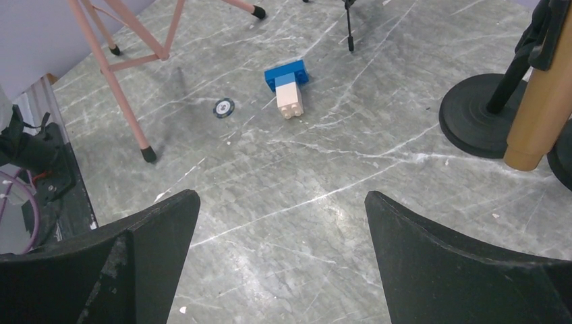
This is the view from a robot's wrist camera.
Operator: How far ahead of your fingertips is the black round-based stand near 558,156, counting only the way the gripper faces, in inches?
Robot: 4.9 inches
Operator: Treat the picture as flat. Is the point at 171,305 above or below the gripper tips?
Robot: Below
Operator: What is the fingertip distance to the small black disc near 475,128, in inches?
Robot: 12.1 inches
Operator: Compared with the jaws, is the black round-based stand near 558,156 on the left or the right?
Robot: Right
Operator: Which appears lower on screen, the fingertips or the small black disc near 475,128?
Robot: The fingertips
